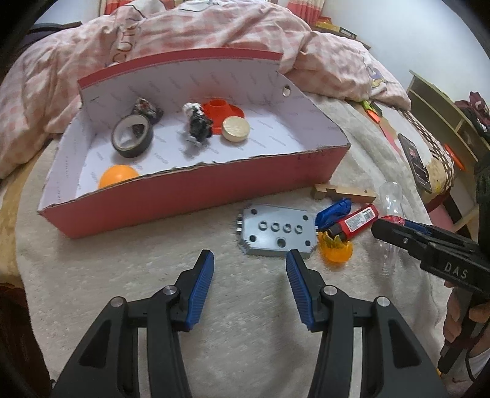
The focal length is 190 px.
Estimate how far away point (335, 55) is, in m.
0.279
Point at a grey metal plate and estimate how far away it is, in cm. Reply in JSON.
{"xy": [277, 230], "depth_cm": 14.6}
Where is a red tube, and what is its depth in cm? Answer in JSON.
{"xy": [357, 222], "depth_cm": 15.9}
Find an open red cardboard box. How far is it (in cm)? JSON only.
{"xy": [196, 196], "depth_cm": 13.5}
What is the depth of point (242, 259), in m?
0.138
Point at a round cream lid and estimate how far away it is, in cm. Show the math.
Position in the image: (236, 129)
Opposite edges: (221, 129), (250, 129)
Span in pixels = 250 - 221 = 29 px
True span ≈ 3.2 cm
Depth = focal length · true span / span in pixels = 190 · 3.2 / 29 = 21.0 cm
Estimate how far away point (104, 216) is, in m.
0.111
